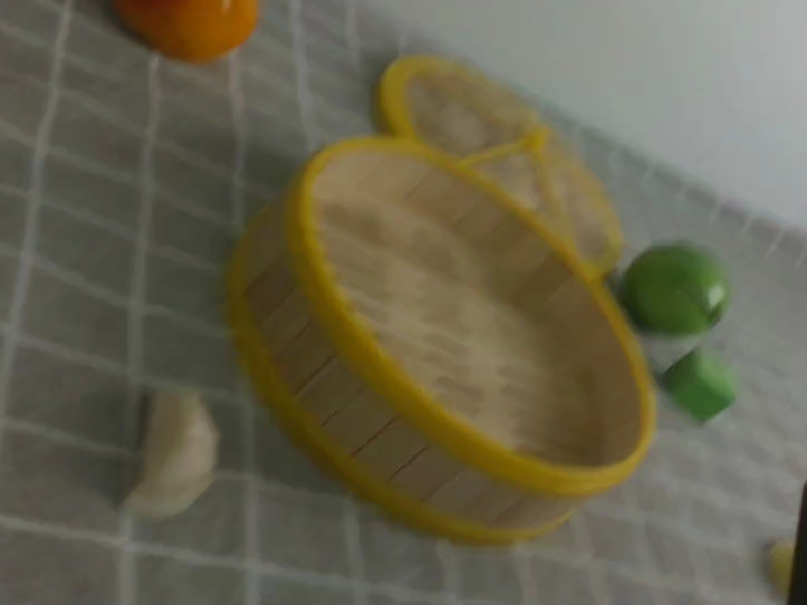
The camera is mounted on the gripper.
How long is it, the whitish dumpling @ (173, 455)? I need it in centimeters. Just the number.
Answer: 5.3
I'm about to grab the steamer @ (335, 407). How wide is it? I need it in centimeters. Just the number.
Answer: 20.9
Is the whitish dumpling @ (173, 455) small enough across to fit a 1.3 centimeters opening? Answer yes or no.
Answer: No.
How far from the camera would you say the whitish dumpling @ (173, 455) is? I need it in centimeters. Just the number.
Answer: 38.4
